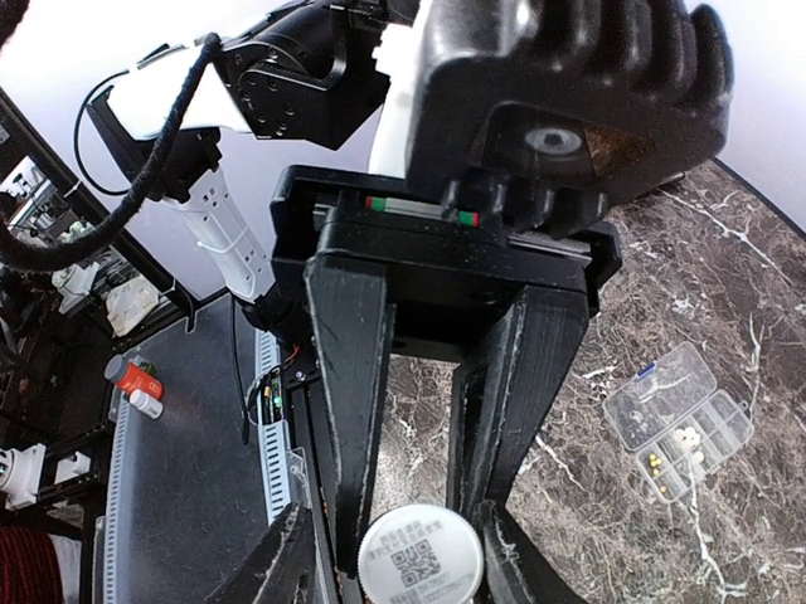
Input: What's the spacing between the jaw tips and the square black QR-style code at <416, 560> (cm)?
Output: 1.9 cm
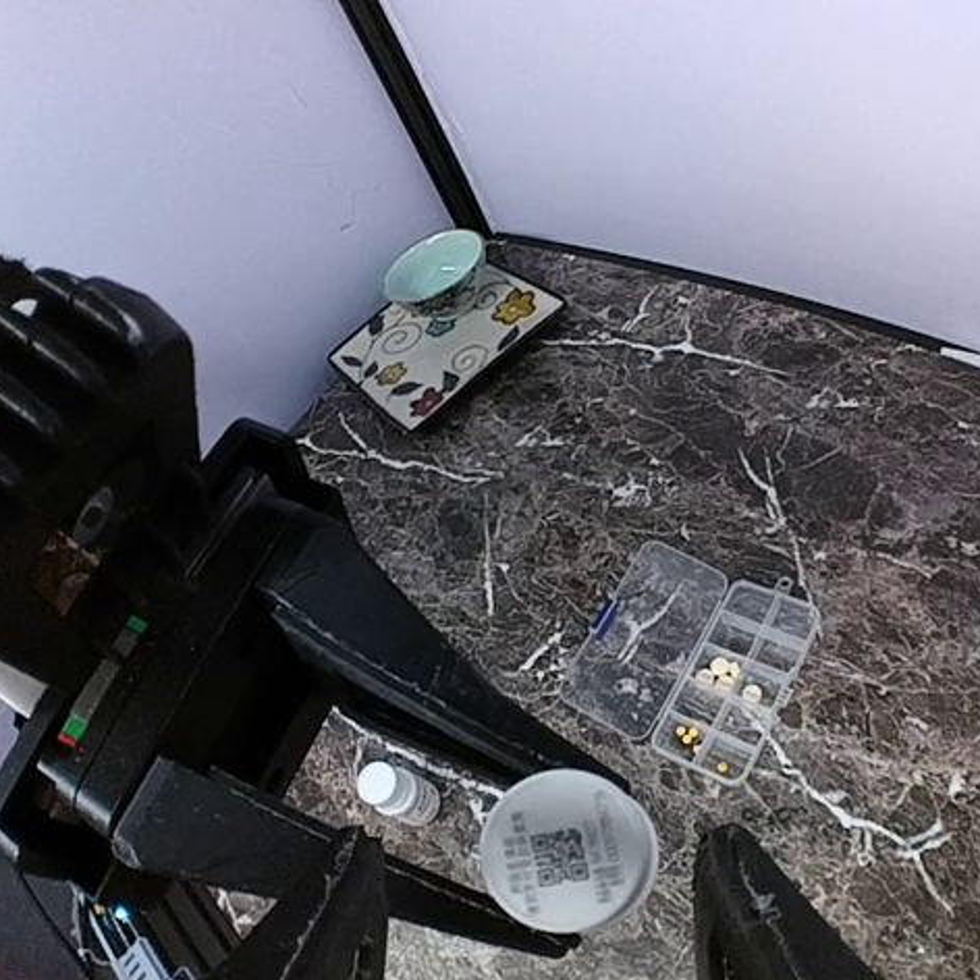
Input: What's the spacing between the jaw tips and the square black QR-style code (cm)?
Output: 0.5 cm
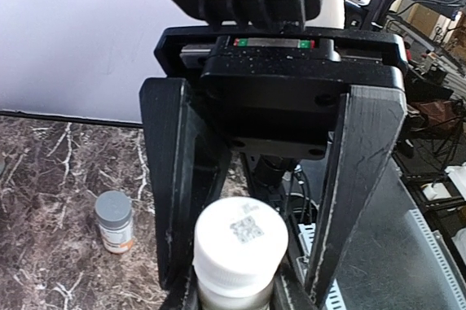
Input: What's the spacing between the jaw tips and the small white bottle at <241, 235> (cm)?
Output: 3.2 cm
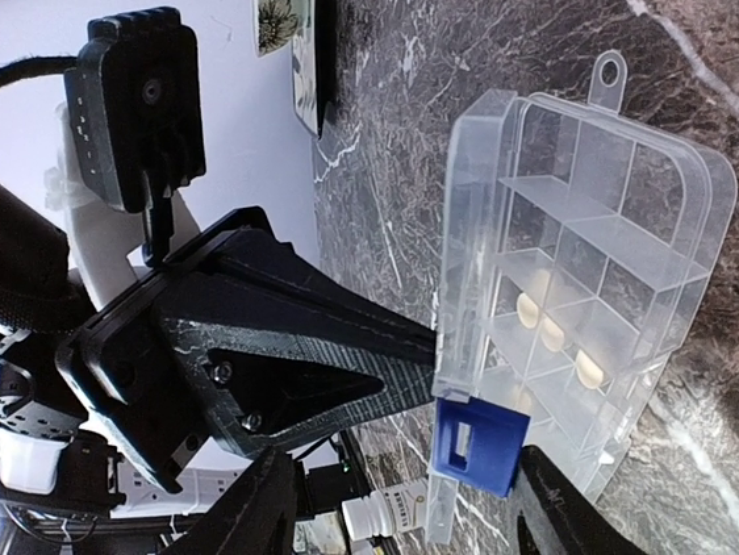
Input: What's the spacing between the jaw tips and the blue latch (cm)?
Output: 2.0 cm
